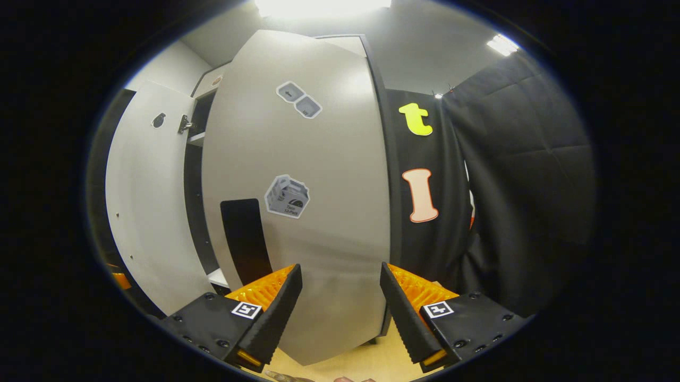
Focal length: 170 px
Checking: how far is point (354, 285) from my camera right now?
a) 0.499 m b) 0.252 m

b

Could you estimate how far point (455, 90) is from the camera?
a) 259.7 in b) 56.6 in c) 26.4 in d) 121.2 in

c

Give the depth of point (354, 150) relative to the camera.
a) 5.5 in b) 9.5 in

b

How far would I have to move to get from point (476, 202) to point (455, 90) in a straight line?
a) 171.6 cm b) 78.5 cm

b

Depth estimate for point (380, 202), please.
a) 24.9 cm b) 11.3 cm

a

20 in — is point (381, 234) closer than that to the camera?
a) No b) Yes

b

